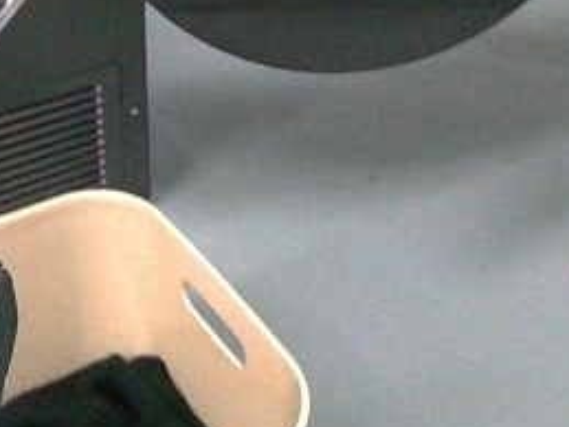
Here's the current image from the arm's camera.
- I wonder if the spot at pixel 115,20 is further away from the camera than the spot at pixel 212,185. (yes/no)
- No.
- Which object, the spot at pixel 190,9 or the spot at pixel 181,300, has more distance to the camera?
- The spot at pixel 190,9.
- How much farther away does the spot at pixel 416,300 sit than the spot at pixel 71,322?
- 324 mm.
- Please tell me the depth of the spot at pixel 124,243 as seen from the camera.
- 638 mm.
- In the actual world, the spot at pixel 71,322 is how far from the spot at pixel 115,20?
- 286 mm.
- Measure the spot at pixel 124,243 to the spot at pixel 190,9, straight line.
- 235 mm.
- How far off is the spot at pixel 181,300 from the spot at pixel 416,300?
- 431 mm.
